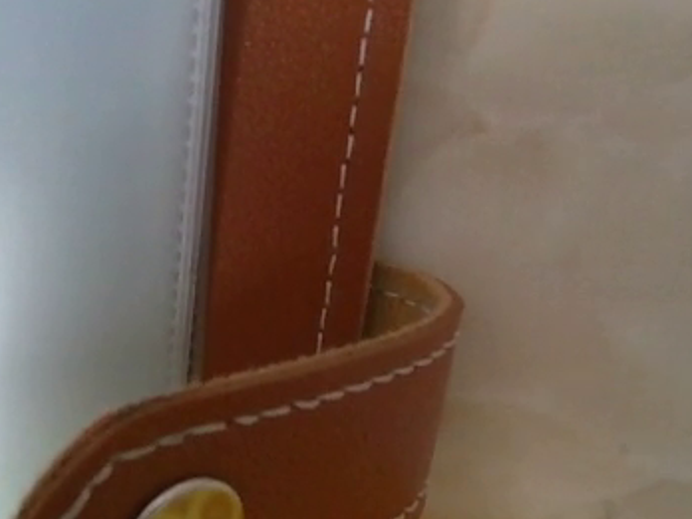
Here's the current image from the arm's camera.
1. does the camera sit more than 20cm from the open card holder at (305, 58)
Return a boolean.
false
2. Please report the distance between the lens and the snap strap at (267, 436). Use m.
0.059m
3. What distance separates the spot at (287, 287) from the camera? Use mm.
77mm
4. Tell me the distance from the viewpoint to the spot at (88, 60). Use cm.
6.8cm
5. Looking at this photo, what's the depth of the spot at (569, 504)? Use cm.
8.8cm
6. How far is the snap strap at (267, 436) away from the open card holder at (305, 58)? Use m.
0.034m
